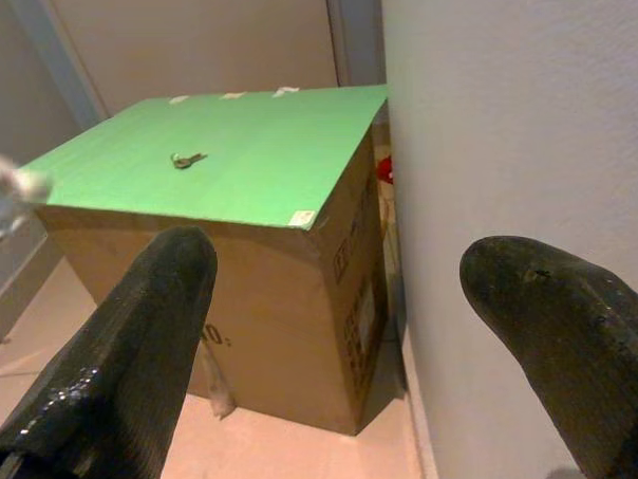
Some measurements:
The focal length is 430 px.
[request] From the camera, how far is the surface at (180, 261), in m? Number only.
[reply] 0.083
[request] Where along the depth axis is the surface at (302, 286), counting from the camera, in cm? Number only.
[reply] 54.7
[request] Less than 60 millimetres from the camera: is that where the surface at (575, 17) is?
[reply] Nope.
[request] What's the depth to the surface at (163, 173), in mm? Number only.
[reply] 645
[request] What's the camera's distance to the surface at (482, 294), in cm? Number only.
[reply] 9.8
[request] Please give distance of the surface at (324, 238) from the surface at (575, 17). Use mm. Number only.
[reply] 385
